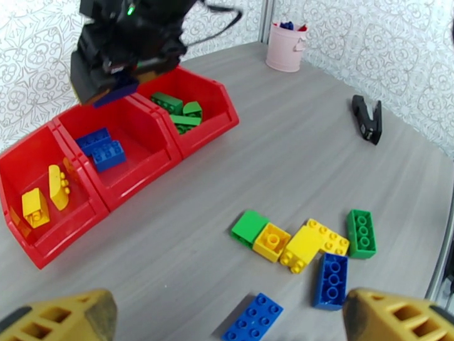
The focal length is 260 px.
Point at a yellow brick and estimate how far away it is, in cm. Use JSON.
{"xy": [272, 240], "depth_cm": 29.7}
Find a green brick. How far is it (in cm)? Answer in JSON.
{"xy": [361, 234], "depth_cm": 29.8}
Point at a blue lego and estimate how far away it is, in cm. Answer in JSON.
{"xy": [246, 332], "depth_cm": 22.3}
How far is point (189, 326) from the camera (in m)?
0.240
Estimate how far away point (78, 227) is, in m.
0.268
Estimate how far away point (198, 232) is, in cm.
31.4
